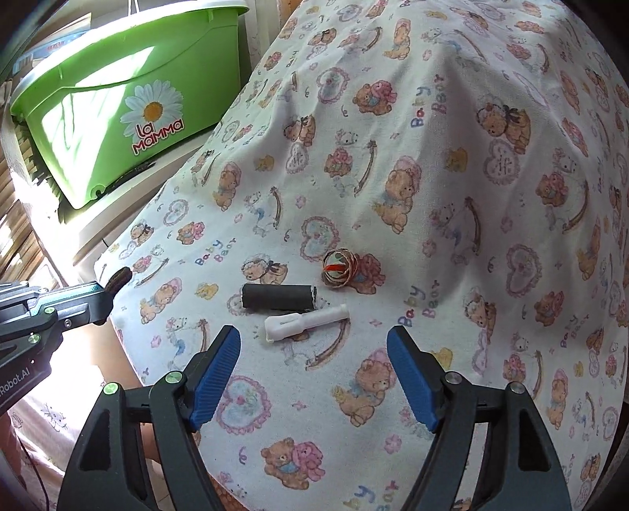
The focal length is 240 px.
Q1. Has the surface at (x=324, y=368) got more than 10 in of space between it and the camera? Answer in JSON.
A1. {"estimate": false}

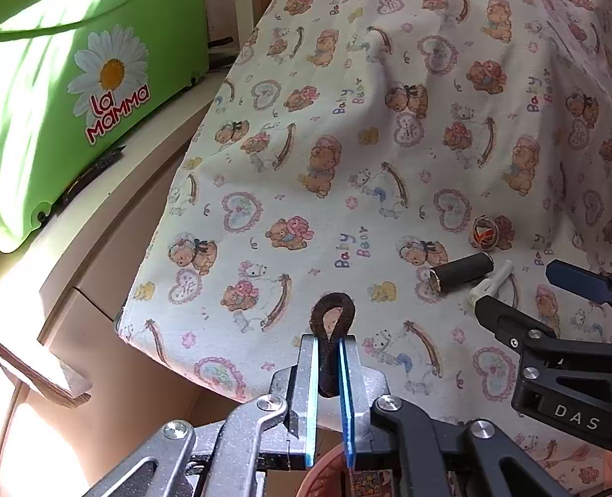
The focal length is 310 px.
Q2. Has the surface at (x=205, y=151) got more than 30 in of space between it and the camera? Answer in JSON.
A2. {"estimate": false}

